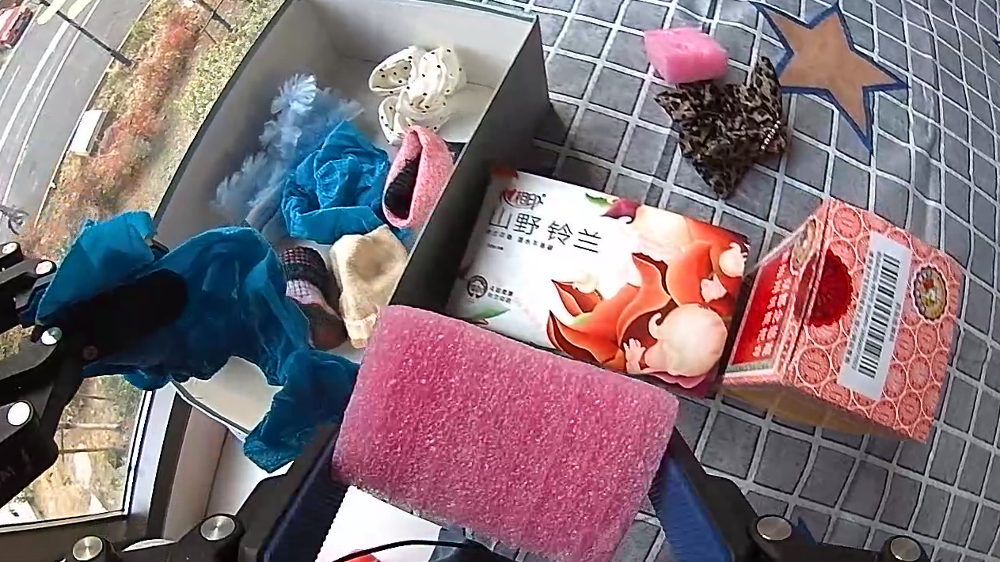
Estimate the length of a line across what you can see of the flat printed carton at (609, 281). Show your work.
True size ≈ 14.6 cm
Edges: (472, 241), (731, 318)
Size in the image = √((731 − 472)² + (318 − 241)²) = 270 px
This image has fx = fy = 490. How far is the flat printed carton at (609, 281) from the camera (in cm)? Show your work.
Depth = focal length × true size ÷ size in the image = 490 × 14.6 ÷ 270 = 26.5 cm
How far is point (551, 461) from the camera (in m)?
0.096
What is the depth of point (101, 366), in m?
0.117
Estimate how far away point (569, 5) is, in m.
0.357
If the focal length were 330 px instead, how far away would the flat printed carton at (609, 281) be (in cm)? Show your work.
Depth = focal length × true size ÷ size in the image = 330 × 14.6 ÷ 270 = 17.8 cm
